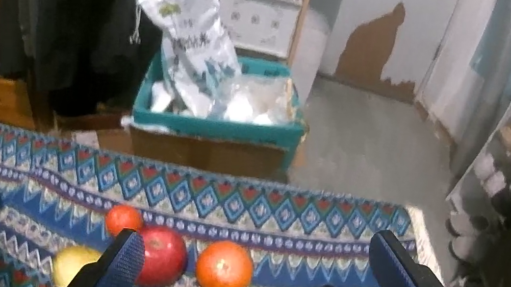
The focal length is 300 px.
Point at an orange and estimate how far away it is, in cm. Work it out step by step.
Location: (224, 270)
Opposite edges: (194, 270), (253, 270)
Size in the image = 253 - 194 = 59 px
Physical size ≈ 6.3 cm
Depth = focal length * physical size / size in the image = 300 * 6.3 / 59 = 32.0 cm
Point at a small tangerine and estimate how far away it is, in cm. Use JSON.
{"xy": [124, 219], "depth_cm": 31.7}
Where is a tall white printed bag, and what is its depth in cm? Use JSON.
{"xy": [193, 31], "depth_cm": 63.1}
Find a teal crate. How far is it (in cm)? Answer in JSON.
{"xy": [221, 124], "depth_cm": 58.0}
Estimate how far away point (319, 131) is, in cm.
131.8
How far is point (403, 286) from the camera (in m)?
0.080
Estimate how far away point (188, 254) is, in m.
0.349
